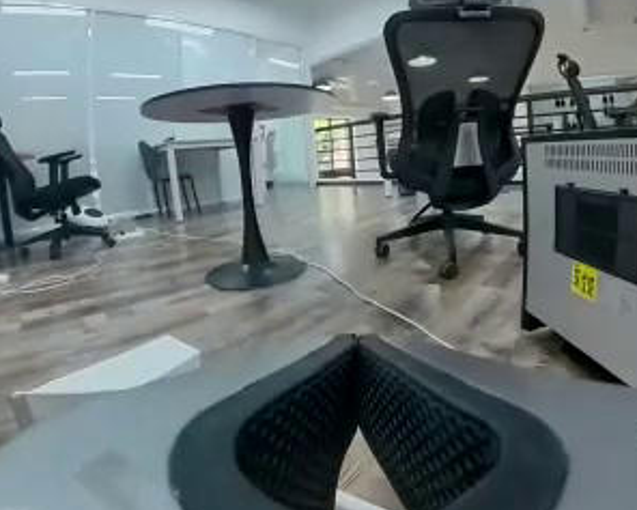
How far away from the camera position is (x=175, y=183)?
2876mm

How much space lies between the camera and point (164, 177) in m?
3.229

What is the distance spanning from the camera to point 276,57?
441.0cm

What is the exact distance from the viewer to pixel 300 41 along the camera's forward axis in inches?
181.40

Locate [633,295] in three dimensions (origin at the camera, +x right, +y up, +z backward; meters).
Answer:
(0.461, -0.089, -0.368)

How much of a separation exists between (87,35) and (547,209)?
4.325 meters

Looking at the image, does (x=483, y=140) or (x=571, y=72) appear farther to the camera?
(x=571, y=72)

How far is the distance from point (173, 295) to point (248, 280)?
0.291 m

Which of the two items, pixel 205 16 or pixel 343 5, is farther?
pixel 343 5

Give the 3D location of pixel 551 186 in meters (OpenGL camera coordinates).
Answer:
(0.440, 0.112, -0.516)

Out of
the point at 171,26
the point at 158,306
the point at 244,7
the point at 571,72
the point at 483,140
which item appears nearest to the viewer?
the point at 483,140

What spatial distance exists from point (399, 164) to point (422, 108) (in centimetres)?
22.0

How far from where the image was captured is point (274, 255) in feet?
5.405

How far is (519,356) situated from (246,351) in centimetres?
65.0

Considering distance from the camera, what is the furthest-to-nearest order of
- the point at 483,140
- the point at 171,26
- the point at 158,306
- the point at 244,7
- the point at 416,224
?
the point at 244,7 > the point at 171,26 > the point at 416,224 > the point at 158,306 > the point at 483,140

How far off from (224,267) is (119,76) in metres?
3.138

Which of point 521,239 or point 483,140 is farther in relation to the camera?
point 521,239

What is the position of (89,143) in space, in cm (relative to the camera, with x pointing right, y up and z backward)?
(-250.4, 107.6, -301.9)

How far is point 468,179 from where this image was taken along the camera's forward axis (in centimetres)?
104.2

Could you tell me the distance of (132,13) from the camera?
2.905 meters

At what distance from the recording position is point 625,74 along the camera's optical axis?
3.215m

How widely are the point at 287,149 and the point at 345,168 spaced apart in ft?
3.381

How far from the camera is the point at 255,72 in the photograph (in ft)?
13.818
